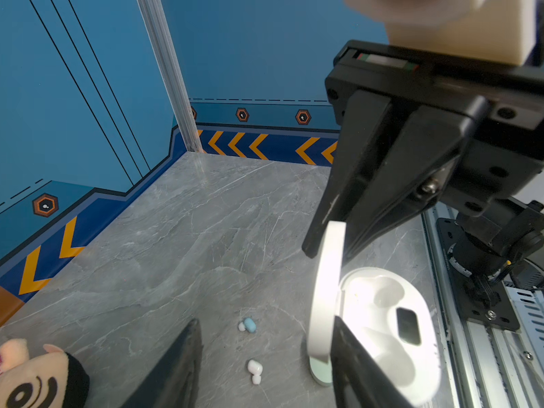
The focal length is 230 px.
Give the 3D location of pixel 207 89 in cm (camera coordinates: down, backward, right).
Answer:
(-33.8, -71.0, -20.6)

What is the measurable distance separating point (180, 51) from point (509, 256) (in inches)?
33.18

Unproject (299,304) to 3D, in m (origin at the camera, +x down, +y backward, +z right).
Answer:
(0.156, -0.387, 0.046)

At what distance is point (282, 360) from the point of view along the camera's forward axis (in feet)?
1.089

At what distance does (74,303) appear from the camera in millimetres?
418

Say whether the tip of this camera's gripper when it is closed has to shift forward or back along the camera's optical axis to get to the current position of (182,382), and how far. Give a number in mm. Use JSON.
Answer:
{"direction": "back", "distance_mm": 31}

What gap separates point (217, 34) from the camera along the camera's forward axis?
1.984 ft

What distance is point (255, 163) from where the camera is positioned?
27.94 inches

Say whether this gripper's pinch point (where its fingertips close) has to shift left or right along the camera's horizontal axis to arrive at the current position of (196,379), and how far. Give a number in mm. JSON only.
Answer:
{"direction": "left", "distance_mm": 24}

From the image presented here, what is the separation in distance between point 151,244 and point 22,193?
24.4 centimetres

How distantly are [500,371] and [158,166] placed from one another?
84.8 centimetres

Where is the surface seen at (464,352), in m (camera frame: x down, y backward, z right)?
(0.189, -0.325, 0.263)

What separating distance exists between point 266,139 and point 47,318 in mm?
649

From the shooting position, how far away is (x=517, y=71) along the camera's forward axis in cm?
8.7

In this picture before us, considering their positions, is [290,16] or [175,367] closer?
[175,367]

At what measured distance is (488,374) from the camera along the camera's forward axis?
308 mm

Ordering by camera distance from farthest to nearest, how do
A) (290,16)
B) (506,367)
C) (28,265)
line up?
1. (290,16)
2. (28,265)
3. (506,367)

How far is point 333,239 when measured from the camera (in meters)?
0.098

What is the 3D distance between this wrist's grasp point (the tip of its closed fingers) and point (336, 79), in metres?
0.120

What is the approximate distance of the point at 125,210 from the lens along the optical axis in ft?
1.963

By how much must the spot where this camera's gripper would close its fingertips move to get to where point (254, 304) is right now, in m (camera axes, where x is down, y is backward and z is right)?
(0.111, -0.297, -0.027)

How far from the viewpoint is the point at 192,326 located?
84 mm

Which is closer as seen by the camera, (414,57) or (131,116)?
(414,57)

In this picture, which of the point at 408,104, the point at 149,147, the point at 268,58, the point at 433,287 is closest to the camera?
the point at 408,104

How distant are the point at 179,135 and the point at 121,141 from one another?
0.224 metres
